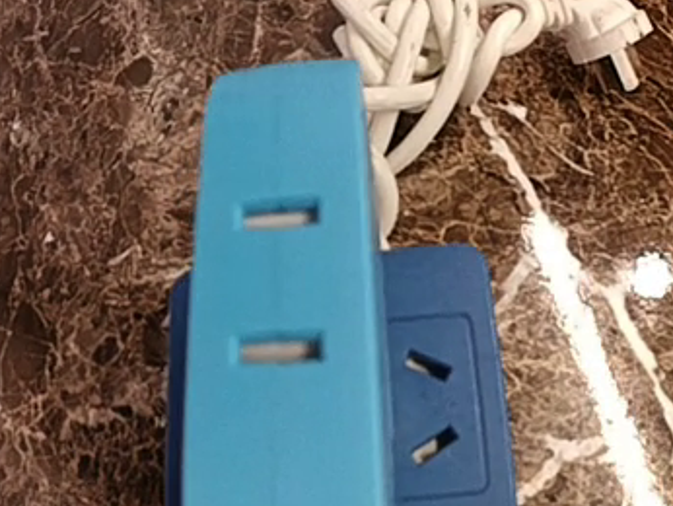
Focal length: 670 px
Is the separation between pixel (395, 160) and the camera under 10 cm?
no
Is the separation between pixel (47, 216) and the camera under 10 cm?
no
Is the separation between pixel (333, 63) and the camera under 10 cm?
yes
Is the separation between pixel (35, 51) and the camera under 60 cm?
yes
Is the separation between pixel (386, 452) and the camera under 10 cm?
yes
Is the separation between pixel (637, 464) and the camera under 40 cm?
yes
